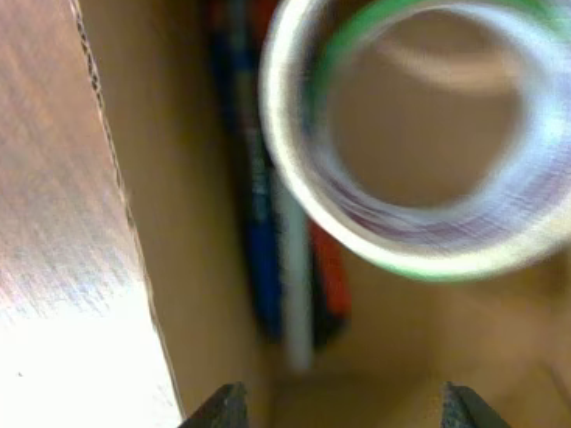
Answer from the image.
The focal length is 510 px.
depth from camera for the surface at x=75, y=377 25.4 cm
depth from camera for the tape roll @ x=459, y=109 19.2 cm
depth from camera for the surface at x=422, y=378 23.4 cm
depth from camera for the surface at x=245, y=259 21.5 cm
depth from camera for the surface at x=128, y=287 23.3 cm
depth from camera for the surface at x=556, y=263 20.7 cm
